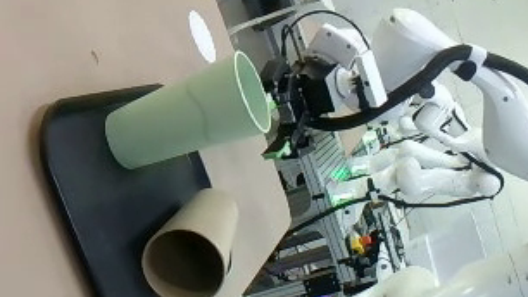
viewer distance to the tan cup near [187, 256] - 69.4 centimetres
width of the pale mint-green tumbler near [218, 106] in scene - 7.1 centimetres
approx. length of the pale mint-green tumbler near [218, 106] - 17.2 centimetres
the tan cup near [187, 256]–the black tray near [114, 208] distance - 11.5 centimetres
